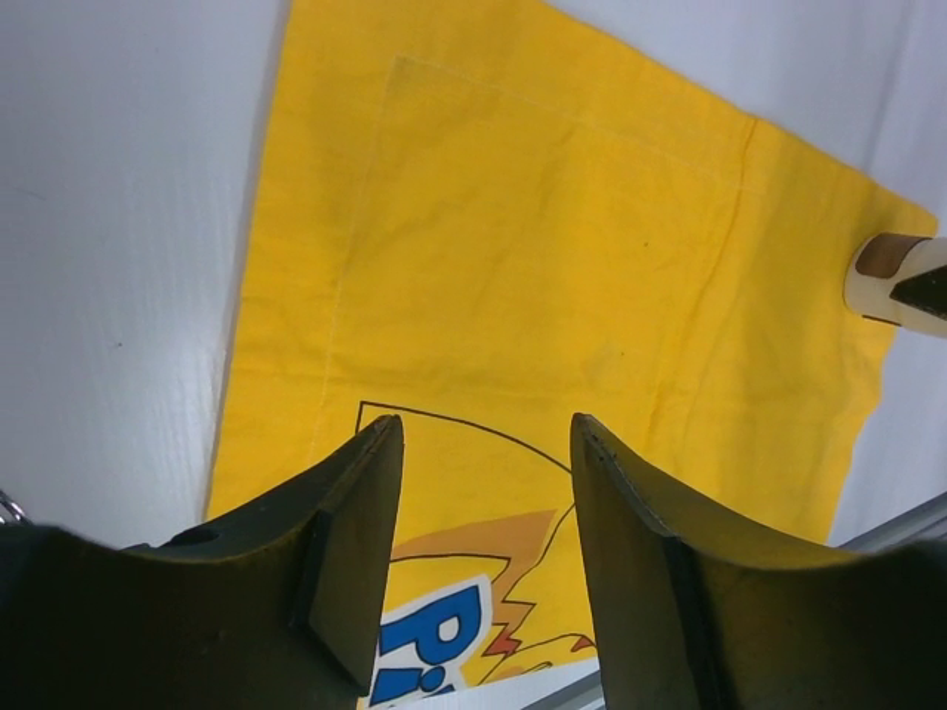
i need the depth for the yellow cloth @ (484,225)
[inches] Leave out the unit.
11.1

